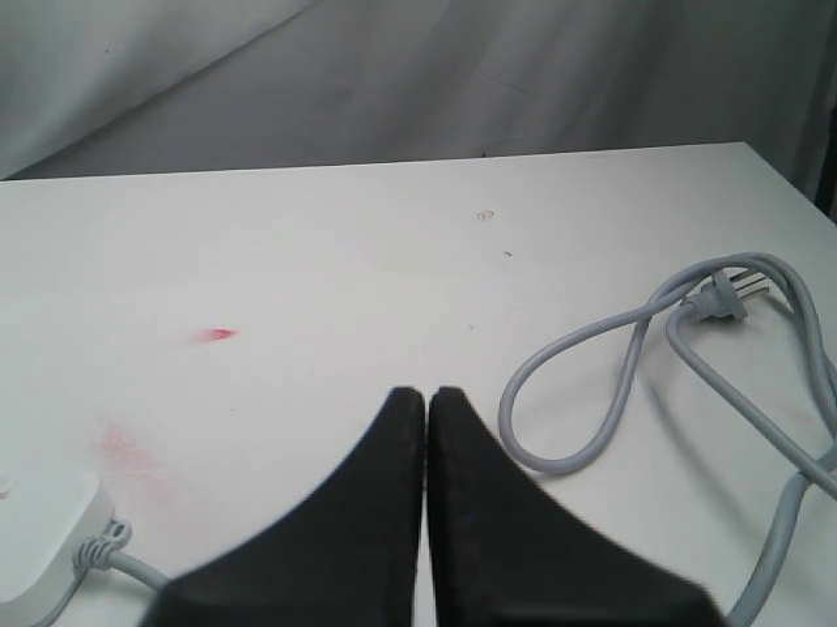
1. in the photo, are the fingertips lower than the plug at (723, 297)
Yes.
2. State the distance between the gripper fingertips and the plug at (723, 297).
33.8 centimeters.
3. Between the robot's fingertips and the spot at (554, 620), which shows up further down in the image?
The spot at (554, 620).
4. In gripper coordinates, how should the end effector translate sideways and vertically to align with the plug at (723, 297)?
Right 19.0 centimeters; down 7.4 centimeters.
